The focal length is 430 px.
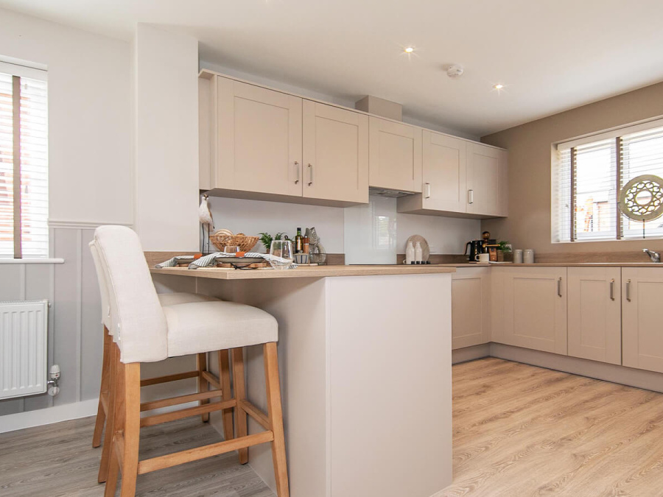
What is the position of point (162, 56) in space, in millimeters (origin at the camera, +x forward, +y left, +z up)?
(2730, 1025, 1178)

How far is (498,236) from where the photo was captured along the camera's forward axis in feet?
15.1

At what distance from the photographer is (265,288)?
1.85m

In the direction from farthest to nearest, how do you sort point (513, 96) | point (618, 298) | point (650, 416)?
point (513, 96), point (618, 298), point (650, 416)

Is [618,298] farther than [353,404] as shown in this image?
Yes

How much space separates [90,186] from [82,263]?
48 centimetres

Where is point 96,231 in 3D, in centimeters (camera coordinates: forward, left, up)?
(145, 75, 5)

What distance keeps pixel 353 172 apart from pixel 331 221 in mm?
532

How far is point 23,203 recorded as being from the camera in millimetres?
2693

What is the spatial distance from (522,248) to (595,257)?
75cm

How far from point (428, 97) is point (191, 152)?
207 cm

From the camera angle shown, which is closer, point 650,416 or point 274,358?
point 274,358

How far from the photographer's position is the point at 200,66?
314 centimetres

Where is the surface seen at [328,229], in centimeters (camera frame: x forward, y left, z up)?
(375, 2, 17)

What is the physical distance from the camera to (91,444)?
2303 mm

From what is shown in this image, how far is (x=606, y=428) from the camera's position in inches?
87.5

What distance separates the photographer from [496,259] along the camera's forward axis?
4.26 metres

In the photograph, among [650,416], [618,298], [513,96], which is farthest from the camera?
[513,96]

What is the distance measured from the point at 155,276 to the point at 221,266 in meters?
1.43

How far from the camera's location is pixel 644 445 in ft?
6.61

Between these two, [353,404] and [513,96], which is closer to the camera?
[353,404]

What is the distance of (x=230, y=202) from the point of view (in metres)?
3.24

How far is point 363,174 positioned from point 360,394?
2306 mm
